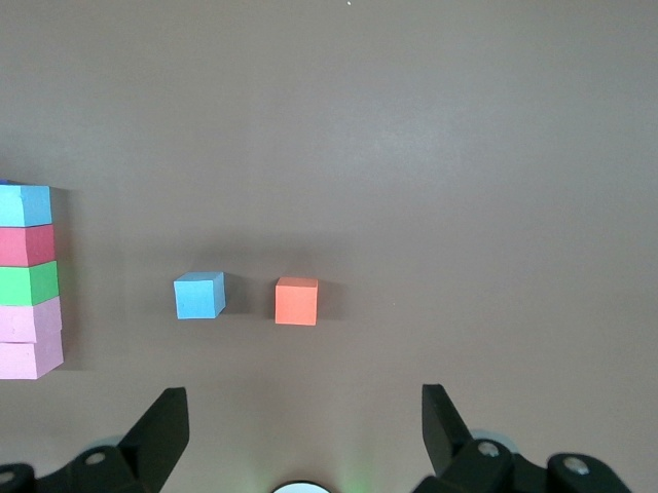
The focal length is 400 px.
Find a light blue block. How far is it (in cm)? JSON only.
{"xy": [24, 202], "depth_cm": 57.8}
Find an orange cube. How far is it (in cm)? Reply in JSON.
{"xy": [295, 297], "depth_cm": 59.6}
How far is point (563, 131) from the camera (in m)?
0.612
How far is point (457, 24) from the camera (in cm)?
58.8
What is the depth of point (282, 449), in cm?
70.3
